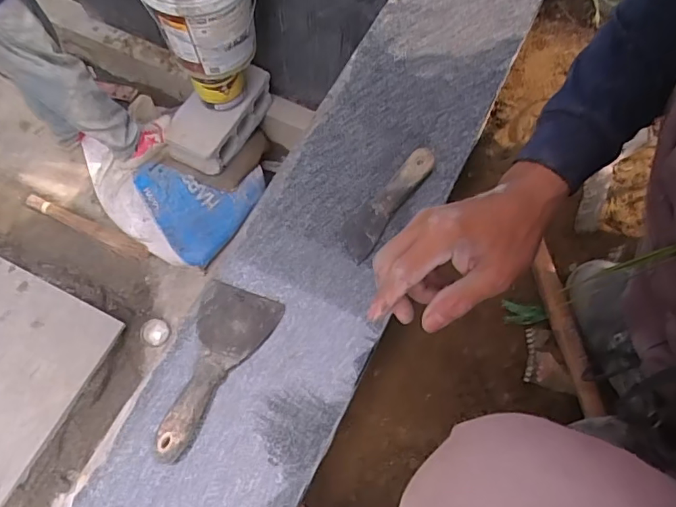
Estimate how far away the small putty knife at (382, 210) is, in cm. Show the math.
Edges: (426, 147), (347, 253)
True size across the view ≈ 16.6 cm
Size in the image = √((426 - 347)² + (253 - 147)²) = 132 px
Focal length ≈ 510 px
Depth = focal length · true size / size in the image = 510 · 16.6 / 132 = 64.1 cm
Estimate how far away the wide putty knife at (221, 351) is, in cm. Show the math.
Edges: (272, 299), (159, 457)
True size across the view ≈ 21.2 cm
Size in the image = √((272 - 159)² + (457 - 299)²) = 194 px
Depth = focal length · true size / size in the image = 510 · 21.2 / 194 = 55.7 cm
